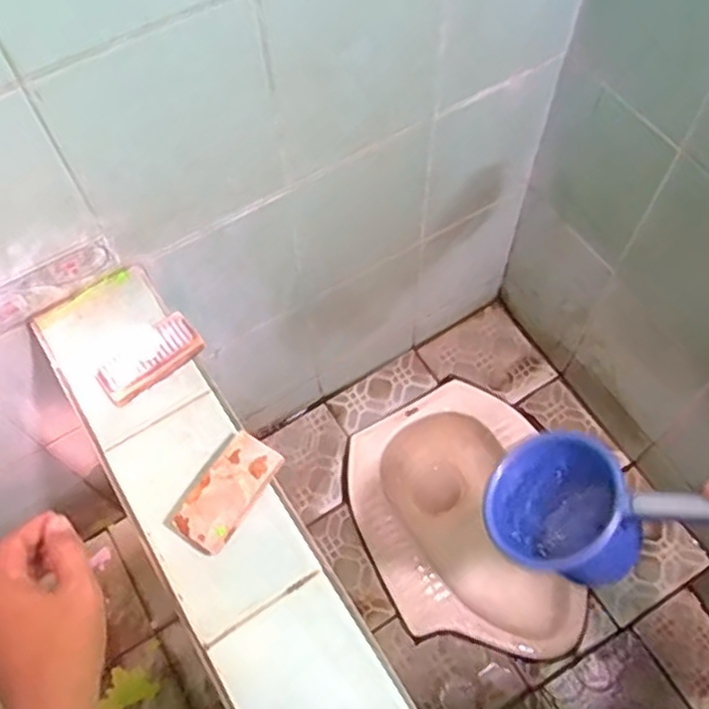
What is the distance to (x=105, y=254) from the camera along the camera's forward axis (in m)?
0.732

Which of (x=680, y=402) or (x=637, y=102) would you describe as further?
(x=680, y=402)

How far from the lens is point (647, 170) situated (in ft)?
2.951

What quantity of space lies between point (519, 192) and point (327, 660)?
822 mm

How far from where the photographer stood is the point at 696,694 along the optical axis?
1273 millimetres

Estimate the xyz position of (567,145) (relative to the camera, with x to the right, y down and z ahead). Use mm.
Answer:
(304, -298, 1013)

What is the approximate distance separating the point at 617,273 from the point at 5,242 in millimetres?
814

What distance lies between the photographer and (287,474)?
1.274 meters

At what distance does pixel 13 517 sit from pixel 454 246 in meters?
0.821

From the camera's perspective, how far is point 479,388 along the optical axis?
1.363 metres

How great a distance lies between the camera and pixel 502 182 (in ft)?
3.699

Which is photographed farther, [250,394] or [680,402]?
[250,394]

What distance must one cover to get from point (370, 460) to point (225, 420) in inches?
25.32

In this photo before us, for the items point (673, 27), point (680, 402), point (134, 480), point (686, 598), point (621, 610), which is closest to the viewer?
point (134, 480)

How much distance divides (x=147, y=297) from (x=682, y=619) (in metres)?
1.149

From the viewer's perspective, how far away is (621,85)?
862 millimetres

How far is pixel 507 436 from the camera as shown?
131.0 centimetres

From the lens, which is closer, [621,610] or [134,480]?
[134,480]

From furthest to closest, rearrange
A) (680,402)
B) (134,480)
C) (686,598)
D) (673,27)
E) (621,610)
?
(686,598) > (621,610) > (680,402) > (673,27) > (134,480)

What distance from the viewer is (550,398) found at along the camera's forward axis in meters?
1.366

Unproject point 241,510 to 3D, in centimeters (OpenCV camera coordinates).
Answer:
(-9.7, 13.4, 60.8)

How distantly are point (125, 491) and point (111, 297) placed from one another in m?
0.210

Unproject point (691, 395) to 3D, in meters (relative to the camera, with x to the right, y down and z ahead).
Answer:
(0.491, 0.060, 1.033)
